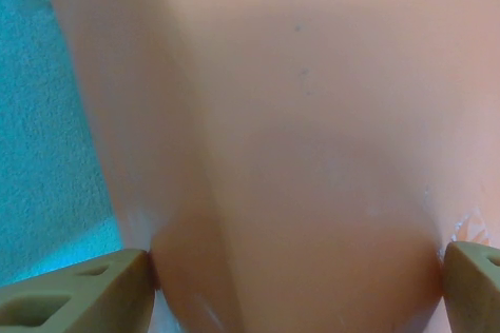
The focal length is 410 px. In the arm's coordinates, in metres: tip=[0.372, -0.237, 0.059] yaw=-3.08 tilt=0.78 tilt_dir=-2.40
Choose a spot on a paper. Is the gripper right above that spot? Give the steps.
Paper: pixel (314, 74)
Going straight down, the gripper lands at: (293, 263)
Gap right in the picture ≈ -0.005 m, ignoring height (the point only appears right of the landing spot because of the viewpoint)
Gap up in the picture ≈ 0.041 m
Picture right, in the arm's axes = (cos(yaw), sin(yaw)) = (cos(-3.08), sin(-3.08)) = (-0.998, -0.062)
Picture up, in the arm's axes = (-sin(yaw), cos(yaw)) = (0.062, -0.998)
Move = gap right · picture right + gap up · picture up = -0.005 · (-0.998, -0.062) + 0.041 · (0.062, -0.998) = (0.008, -0.041) m
Goal = tip + move = (0.372, -0.237) + (0.008, -0.041) = (0.380, -0.278) m
Length of the move = √(0.008² + (-0.041)²) = 0.042 m
Lined up (within 0.02 m)? 0.042 ≥ 0.02, so no
